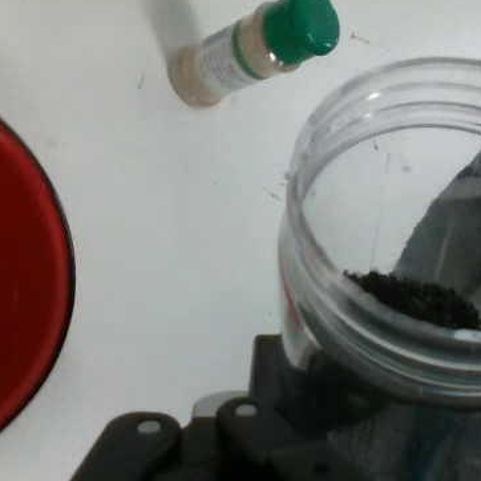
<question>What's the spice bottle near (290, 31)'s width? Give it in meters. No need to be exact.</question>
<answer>About 0.03 m, judging by the image.</answer>
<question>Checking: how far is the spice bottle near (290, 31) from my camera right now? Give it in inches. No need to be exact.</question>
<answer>I'd estimate 16 in.</answer>
